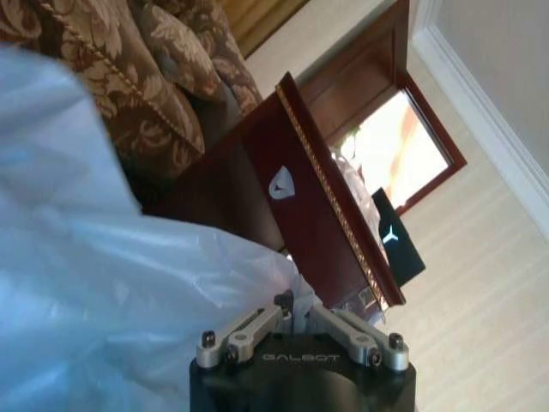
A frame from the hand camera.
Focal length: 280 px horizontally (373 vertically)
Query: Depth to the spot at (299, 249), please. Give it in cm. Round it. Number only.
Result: 62
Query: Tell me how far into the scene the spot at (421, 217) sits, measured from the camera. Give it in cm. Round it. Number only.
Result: 286
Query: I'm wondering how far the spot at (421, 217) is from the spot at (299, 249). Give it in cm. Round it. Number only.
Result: 266
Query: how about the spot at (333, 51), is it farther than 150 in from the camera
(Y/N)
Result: N
